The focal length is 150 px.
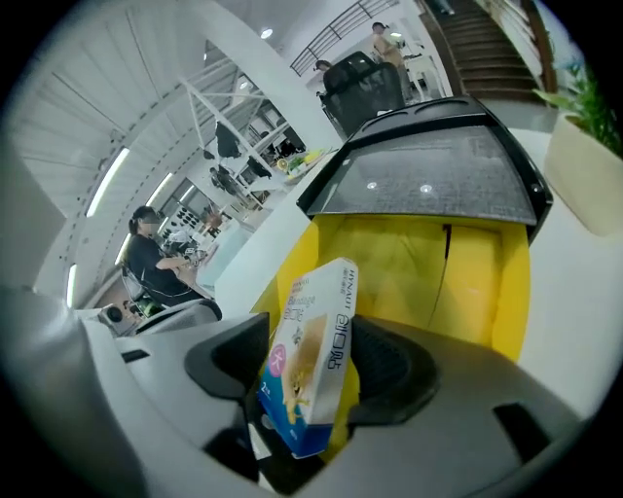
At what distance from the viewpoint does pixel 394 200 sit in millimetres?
106

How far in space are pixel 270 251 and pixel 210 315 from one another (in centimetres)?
23.4

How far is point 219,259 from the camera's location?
1099 millimetres

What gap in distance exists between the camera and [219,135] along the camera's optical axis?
1054mm

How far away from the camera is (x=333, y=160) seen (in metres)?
0.189

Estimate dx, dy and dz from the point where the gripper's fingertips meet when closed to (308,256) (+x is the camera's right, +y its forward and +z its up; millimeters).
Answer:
(5, 73, 39)

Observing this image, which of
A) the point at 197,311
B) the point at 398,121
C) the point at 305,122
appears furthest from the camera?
the point at 305,122

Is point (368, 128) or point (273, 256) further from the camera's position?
point (273, 256)

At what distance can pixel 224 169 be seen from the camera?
8.148 feet

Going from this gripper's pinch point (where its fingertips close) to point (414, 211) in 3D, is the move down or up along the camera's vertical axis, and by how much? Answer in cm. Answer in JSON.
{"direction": "up", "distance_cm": 7.7}

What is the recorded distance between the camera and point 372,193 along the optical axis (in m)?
0.127

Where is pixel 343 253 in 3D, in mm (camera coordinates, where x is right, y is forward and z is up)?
(40, 173, -10)

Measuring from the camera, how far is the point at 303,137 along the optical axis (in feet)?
3.941

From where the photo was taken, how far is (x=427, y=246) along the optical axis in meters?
0.115

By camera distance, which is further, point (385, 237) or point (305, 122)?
point (305, 122)

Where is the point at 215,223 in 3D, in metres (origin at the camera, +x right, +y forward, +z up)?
(-1.018, 1.429, 0.236)

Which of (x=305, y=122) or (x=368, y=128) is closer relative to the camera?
(x=368, y=128)

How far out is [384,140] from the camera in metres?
0.169

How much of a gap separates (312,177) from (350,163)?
0.277 m

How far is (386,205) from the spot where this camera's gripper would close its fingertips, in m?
0.109

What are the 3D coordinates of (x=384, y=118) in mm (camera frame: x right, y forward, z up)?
(133, 195, 224)

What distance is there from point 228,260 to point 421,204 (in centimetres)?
130.6

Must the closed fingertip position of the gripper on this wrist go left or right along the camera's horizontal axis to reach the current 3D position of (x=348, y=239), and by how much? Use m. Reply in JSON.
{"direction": "right", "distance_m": 0.054}

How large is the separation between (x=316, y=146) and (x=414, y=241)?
4.753 ft

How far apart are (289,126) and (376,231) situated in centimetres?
185.1

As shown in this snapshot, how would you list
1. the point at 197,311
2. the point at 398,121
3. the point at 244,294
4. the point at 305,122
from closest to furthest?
1. the point at 197,311
2. the point at 398,121
3. the point at 244,294
4. the point at 305,122

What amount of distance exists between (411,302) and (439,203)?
0.078 m
